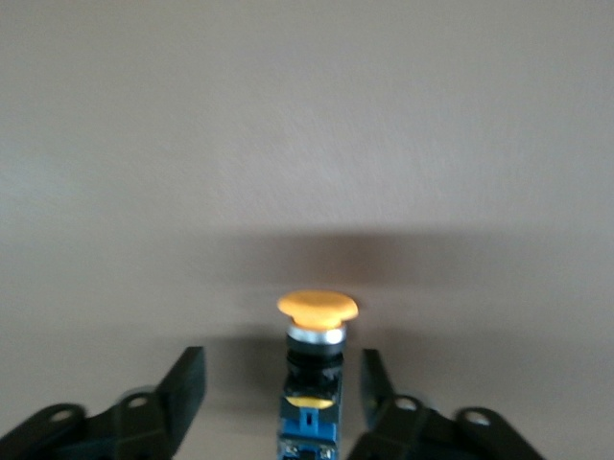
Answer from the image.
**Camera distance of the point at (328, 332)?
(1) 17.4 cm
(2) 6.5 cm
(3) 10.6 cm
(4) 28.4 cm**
1

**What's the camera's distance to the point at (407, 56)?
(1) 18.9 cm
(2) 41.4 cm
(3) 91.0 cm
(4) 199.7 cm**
1

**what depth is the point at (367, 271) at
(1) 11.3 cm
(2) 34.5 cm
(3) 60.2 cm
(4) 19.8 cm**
4

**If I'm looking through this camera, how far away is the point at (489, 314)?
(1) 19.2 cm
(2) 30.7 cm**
1

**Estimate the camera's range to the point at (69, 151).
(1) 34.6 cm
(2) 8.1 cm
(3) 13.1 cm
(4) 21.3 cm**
4

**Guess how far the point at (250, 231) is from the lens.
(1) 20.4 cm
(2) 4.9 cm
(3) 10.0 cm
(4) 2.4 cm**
1

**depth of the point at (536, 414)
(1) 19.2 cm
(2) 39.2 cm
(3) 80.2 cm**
1

